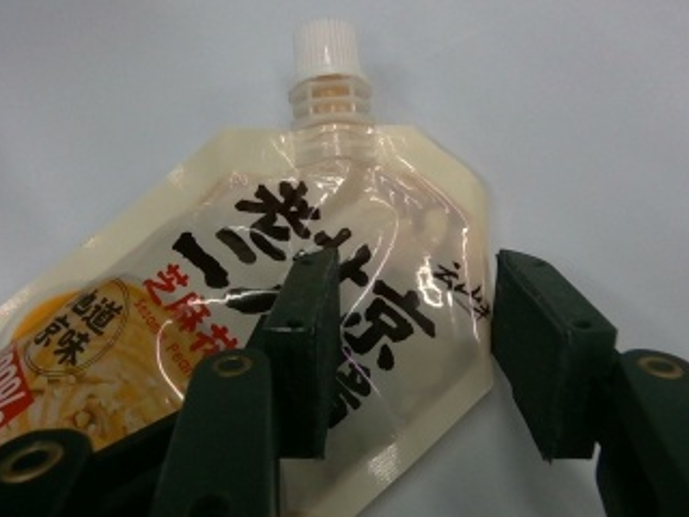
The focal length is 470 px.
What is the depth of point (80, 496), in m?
0.05
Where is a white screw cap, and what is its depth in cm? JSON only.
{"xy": [326, 37], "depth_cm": 11.6}
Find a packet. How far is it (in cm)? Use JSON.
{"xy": [89, 350], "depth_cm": 9.9}
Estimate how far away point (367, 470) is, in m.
0.10
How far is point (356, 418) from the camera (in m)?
0.10
